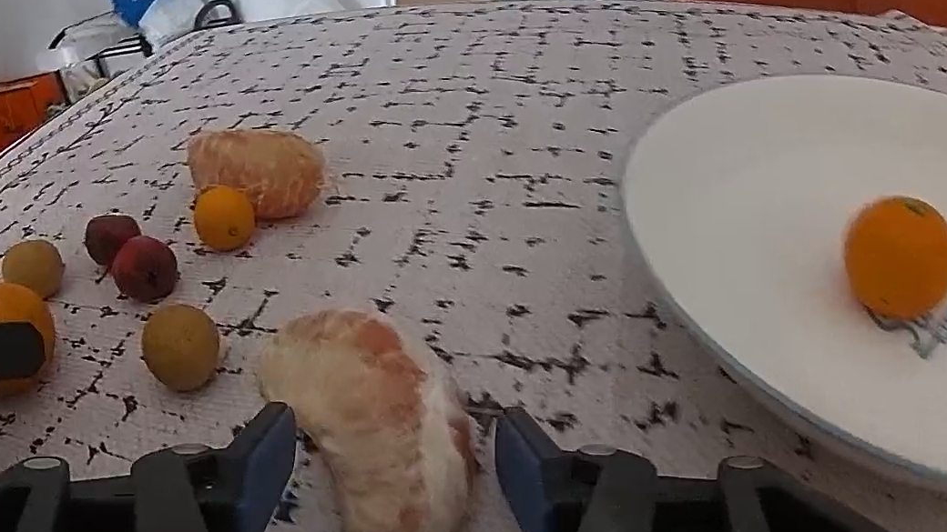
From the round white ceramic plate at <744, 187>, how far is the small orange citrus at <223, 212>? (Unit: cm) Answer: 19.4 centimeters
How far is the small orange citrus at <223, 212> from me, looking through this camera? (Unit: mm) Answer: 259 millimeters
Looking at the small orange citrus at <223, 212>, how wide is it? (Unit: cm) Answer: 2.5 centimeters
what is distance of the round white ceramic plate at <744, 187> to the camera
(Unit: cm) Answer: 21.7 centimeters
